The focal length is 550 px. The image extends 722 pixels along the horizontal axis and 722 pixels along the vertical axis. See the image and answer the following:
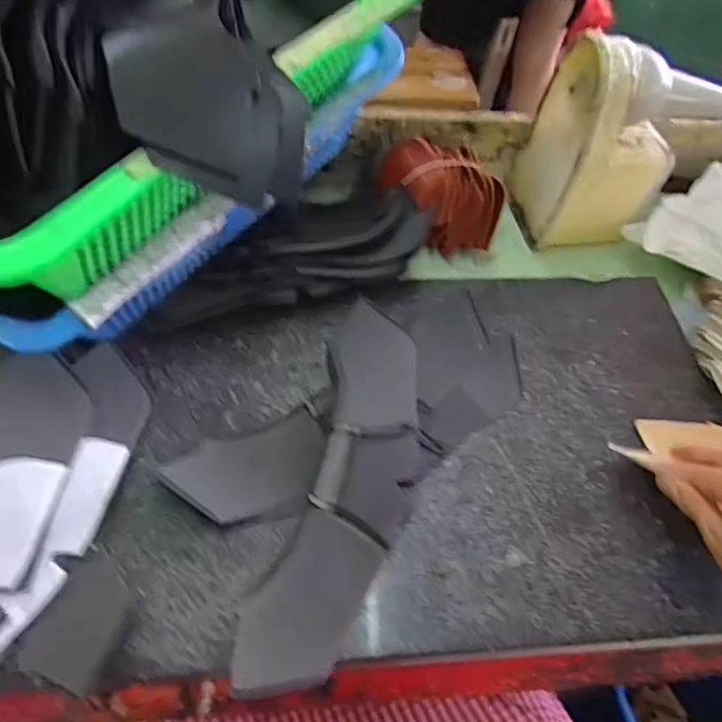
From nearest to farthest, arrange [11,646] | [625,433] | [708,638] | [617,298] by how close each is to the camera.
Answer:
[11,646] → [708,638] → [625,433] → [617,298]

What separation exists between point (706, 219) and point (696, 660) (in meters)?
0.448

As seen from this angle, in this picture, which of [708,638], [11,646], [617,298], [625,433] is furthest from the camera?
[617,298]

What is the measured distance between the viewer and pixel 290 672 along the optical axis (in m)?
0.352

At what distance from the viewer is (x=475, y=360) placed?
0.495m

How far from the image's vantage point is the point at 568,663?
40.1cm

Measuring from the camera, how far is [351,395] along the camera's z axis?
45.6cm

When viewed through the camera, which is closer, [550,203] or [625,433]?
[625,433]

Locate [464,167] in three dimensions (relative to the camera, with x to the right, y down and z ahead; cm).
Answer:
(11.0, -20.6, 58.8)

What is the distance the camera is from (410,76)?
4.181ft

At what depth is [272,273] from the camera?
1.639ft

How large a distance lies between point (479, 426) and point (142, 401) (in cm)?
28.0

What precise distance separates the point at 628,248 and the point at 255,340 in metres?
0.449

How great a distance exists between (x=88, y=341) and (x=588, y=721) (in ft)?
2.311

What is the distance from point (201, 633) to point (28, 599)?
11.4 cm

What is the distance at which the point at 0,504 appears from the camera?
36.6 centimetres

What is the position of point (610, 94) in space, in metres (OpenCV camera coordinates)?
(0.223, -0.239, 0.494)

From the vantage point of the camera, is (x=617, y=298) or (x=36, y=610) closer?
(x=36, y=610)

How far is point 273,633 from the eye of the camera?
363 millimetres

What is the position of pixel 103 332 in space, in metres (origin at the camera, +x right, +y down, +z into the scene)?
(-0.220, -0.025, 0.471)

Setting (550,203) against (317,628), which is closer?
(317,628)

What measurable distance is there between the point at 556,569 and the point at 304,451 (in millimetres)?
206

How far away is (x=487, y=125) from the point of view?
2.037 ft
